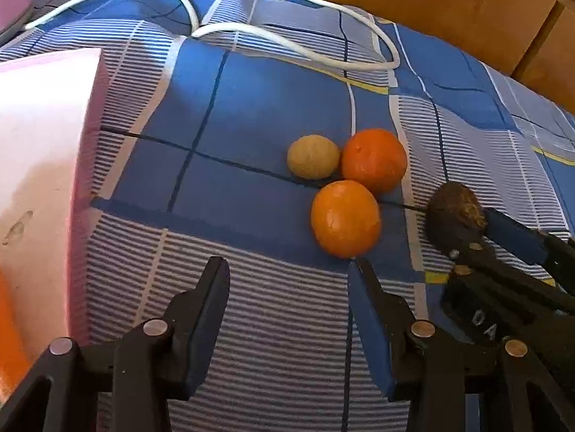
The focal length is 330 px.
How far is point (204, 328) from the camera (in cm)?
8.0
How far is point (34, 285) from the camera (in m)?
0.106
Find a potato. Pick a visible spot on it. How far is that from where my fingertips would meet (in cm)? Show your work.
Where the fingertips would meet: pixel (286, 263), depth ~ 13.1 cm
Potato: pixel (311, 157), depth ~ 17.2 cm
Forward = object depth - fingertip depth = 17.2 - 13.1 = 4.1 cm
Right of the fingertips ~ 1.4 cm
Down from the fingertips ~ -4.6 cm
Total distance = sqrt(forward**2 + right**2 + down**2) = sqrt(4.1**2 + 1.4**2 + (-4.6)**2) = 6.3 cm
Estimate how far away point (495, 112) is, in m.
0.269
